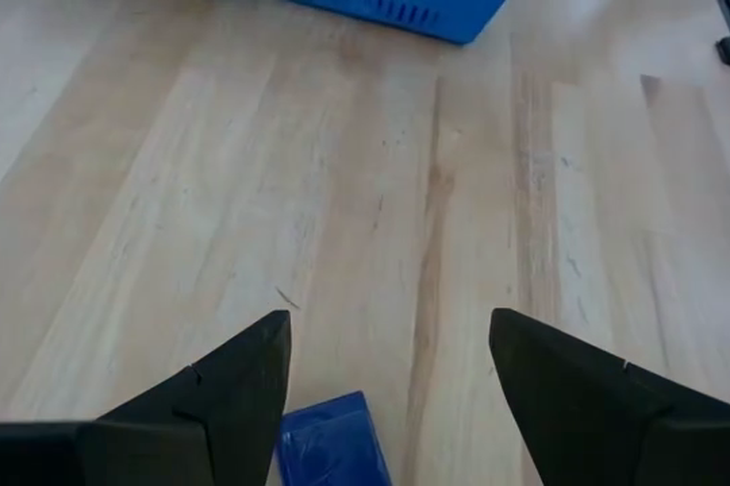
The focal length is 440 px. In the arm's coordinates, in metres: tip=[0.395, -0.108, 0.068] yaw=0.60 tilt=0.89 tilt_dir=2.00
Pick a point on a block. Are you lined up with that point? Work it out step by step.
Block: at (334, 439)
Going straight down, the gripper lands at: (337, 385)
Error right in the image ≈ -0.003 m
Error up in the image ≈ -0.021 m
Image right, in the arm's axes = (cos(yaw), sin(yaw)) = (cos(0.60), sin(0.60)) = (0.825, 0.565)
Image up, in the arm's axes = (-sin(yaw), cos(yaw)) = (-0.565, 0.825)
Move = error right * image right + error up * image up = -0.003 * (0.825, 0.565) + (-0.021) * (-0.565, 0.825) = (0.009, -0.019) m
Goal = tip + move = (0.395, -0.108) + (0.009, -0.019) = (0.404, -0.127) m
Length of the move = sqrt(0.009^2 + (-0.019)^2) = 0.021 m
Lined up (within 0.02 m)? 0.021 >= 0.02, so no
